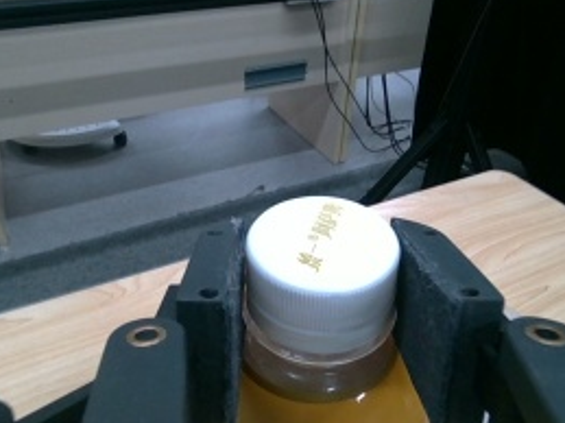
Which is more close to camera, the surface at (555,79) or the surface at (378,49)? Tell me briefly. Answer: The surface at (555,79), it seems.
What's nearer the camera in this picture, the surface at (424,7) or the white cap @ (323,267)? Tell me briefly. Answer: The white cap @ (323,267), it seems.
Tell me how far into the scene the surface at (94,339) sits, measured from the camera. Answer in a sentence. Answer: That's 0.39 m.
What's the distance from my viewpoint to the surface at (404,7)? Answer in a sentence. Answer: It's 1.60 m away.
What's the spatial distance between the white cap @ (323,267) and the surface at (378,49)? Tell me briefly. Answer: Close to 1.68 m.
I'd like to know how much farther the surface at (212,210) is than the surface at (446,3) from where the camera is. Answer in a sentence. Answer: I'd say 0.26 m.
